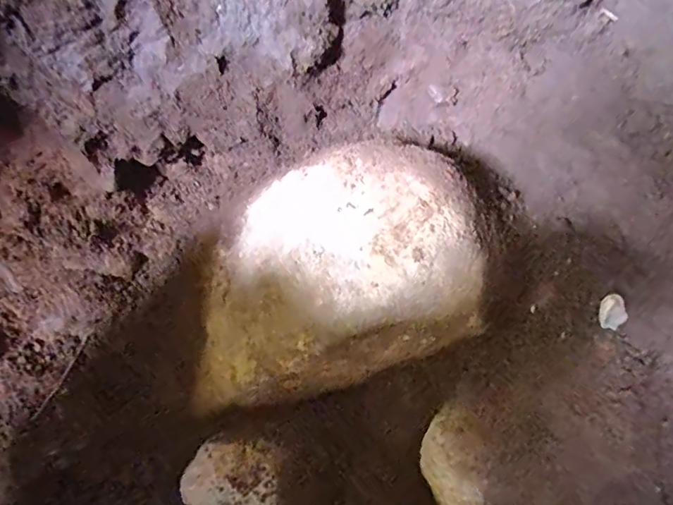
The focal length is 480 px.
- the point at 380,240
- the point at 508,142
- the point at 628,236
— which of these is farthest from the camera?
the point at 508,142

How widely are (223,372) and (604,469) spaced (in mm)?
340

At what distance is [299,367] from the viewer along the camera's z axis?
1.441 feet

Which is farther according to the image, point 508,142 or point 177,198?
point 177,198

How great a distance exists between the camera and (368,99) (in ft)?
1.704

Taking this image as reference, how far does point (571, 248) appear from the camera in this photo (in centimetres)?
46.8

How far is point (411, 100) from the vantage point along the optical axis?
51.2cm

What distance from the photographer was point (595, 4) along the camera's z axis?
400 millimetres

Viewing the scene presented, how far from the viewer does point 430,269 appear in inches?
15.24

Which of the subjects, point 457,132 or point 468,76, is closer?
point 468,76

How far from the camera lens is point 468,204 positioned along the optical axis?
1.357 ft

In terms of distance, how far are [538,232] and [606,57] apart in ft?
0.535

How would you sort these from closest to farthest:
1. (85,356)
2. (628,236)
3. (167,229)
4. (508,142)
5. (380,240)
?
1. (380,240)
2. (628,236)
3. (508,142)
4. (85,356)
5. (167,229)

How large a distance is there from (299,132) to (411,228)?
216mm

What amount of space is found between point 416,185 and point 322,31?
0.174 meters

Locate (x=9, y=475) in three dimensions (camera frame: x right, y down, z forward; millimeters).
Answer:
(-326, 222, 481)

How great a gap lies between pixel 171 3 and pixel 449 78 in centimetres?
26.7

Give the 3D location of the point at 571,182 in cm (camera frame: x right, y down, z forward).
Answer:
(22.4, -6.7, 45.9)

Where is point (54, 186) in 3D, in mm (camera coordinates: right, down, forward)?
(-295, -69, 506)

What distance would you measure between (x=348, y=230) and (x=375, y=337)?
0.311 ft

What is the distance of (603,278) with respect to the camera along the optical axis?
0.452 meters

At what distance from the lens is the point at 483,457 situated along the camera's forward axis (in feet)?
1.282

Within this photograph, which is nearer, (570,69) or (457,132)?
(570,69)
